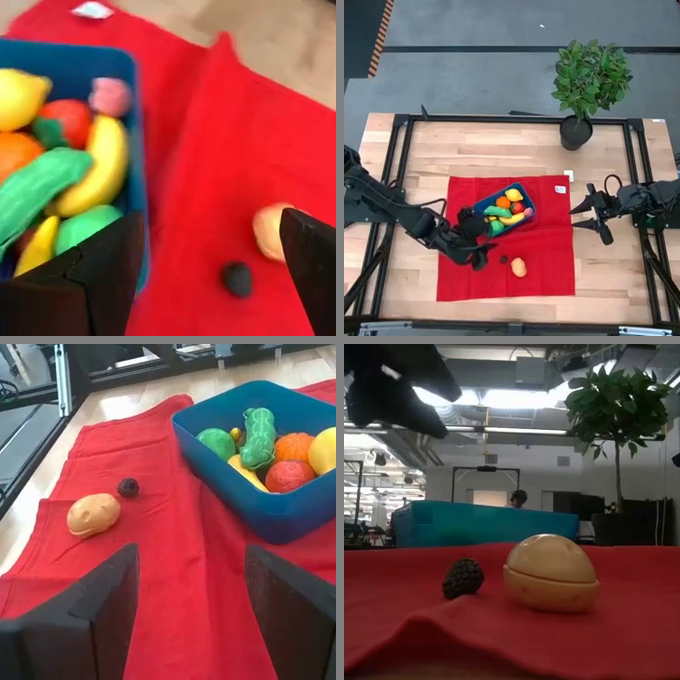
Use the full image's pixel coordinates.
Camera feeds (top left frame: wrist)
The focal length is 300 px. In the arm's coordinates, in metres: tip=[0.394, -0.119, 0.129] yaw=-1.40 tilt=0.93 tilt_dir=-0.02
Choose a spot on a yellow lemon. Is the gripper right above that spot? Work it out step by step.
Yellow lemon: at (2, 98)
Going straight down, the gripper lands at: (148, 291)
Gap right in the picture ≈ -0.115 m
Gap up in the picture ≈ 0.110 m
Picture right, in the arm's axes = (cos(yaw), sin(yaw)) = (cos(-1.40), sin(-1.40)) = (0.170, -0.985)
Picture up, in the arm's axes = (-sin(yaw), cos(yaw)) = (0.985, 0.170)
Move = gap right × picture right + gap up × picture up = -0.115 × (0.170, -0.985) + 0.110 × (0.985, 0.170) = (0.089, 0.132) m
New position = tip + move = (0.394, -0.119) + (0.089, 0.132) = (0.483, 0.013) m
Length of the move = √(0.089² + 0.132²) = 0.159 m
Lined up (within 0.02 m)? 0.159 ≥ 0.02, so no
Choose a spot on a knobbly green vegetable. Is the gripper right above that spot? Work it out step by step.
Knobbly green vegetable: at (24, 202)
Going straight down, the gripper lands at: (148, 291)
Gap right in the picture ≈ -0.085 m
Gap up in the picture ≈ 0.039 m
Picture right, in the arm's axes = (cos(yaw), sin(yaw)) = (cos(-1.40), sin(-1.40)) = (0.170, -0.985)
Picture up, in the arm's axes = (-sin(yaw), cos(yaw)) = (0.985, 0.170)
Move = gap right × picture right + gap up × picture up = -0.085 × (0.170, -0.985) + 0.039 × (0.985, 0.170) = (0.024, 0.090) m
New position = tip + move = (0.394, -0.119) + (0.024, 0.090) = (0.418, -0.029) m
Length of the move = √(0.024² + 0.090²) = 0.093 m
Lined up (within 0.02 m)? 0.093 ≥ 0.02, so no
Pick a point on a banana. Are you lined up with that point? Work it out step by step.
Banana: at (100, 168)
Going straight down, the gripper lands at: (148, 291)
Gap right in the picture ≈ -0.045 m
Gap up in the picture ≈ 0.076 m
Picture right, in the arm's axes = (cos(yaw), sin(yaw)) = (cos(-1.40), sin(-1.40)) = (0.170, -0.985)
Picture up, in the arm's axes = (-sin(yaw), cos(yaw)) = (0.985, 0.170)
Move = gap right × picture right + gap up × picture up = -0.045 × (0.170, -0.985) + 0.076 × (0.985, 0.170) = (0.067, 0.057) m
New position = tip + move = (0.394, -0.119) + (0.067, 0.057) = (0.461, -0.062) m
Length of the move = √(0.067² + 0.057²) = 0.088 m
Lined up (within 0.02 m)? 0.088 ≥ 0.02, so no
